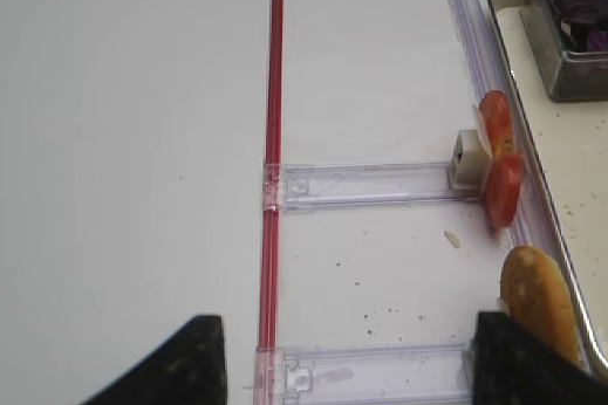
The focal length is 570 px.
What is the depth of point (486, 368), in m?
0.110
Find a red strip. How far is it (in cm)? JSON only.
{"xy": [271, 219], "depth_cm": 39.4}
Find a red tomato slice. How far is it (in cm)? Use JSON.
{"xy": [505, 177], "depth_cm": 34.8}
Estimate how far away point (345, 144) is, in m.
0.432
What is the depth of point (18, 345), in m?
0.345
